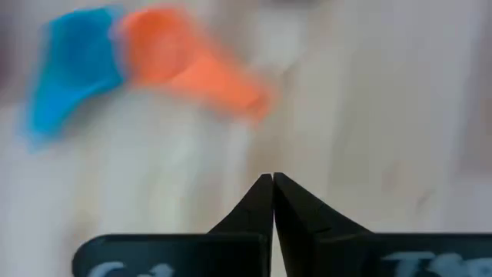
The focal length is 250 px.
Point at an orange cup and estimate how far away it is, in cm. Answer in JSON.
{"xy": [184, 65], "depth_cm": 19.8}
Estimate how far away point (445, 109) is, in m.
0.193
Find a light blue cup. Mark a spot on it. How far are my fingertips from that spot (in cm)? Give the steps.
Where the fingertips would meet: pixel (271, 184), depth ~ 11.0 cm
Light blue cup: pixel (73, 73), depth ~ 20.9 cm
Forward = object depth - fingertip depth = 20.9 - 11.0 = 9.9 cm
Right of the fingertips ~ -15.8 cm
Down from the fingertips ~ -7.6 cm
Total distance = sqrt(forward**2 + right**2 + down**2) = sqrt(9.9**2 + (-15.8)**2 + (-7.6)**2) = 20.1 cm
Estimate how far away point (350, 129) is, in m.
0.204
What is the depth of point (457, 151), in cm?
19.3
